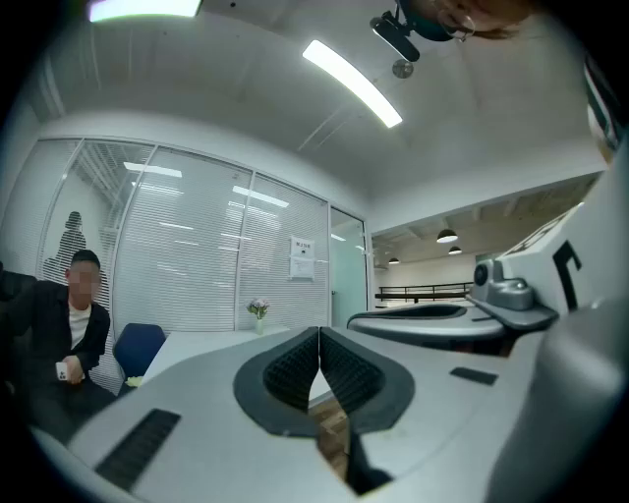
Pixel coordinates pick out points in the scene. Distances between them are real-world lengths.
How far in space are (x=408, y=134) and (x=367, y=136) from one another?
0.776 metres

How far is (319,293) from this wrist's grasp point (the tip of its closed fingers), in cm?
169.7

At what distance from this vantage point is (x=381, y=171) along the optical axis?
8.798ft

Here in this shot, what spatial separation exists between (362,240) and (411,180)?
1.396m

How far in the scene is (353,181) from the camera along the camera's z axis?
2697 mm

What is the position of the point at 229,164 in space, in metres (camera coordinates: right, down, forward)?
(-0.913, -0.947, 1.309)

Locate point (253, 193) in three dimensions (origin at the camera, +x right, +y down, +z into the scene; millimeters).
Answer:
(-664, -643, 1449)

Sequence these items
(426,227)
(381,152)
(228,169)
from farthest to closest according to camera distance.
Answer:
(426,227) > (381,152) > (228,169)

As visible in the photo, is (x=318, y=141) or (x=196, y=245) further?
(x=318, y=141)

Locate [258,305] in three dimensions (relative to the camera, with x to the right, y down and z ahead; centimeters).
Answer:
(-44.8, 41.7, 110.2)

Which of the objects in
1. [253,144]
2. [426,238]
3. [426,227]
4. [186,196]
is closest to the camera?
[186,196]

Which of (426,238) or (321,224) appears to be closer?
(321,224)

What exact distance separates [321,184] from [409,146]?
1.965 m

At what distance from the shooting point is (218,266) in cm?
114.7

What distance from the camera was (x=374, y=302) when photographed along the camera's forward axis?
2.367 metres

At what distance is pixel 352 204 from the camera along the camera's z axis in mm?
2498

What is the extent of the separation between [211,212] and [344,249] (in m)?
1.795

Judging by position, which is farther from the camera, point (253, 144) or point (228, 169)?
point (253, 144)

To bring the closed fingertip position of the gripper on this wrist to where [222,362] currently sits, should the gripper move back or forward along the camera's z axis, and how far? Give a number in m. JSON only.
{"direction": "back", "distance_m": 0.053}

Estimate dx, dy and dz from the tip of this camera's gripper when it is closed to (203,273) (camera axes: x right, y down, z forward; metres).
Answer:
(-0.940, 0.120, 0.953)

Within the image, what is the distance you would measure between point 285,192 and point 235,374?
1871mm

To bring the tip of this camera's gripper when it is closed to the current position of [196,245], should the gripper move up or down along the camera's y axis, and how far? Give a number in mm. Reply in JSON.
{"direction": "up", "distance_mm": 120}

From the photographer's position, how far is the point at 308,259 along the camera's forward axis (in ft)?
5.643

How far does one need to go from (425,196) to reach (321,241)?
1.807 metres

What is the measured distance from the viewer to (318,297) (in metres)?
1.732

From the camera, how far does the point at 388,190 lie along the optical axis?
8.261 feet

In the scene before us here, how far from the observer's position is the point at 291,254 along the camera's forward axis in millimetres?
1600
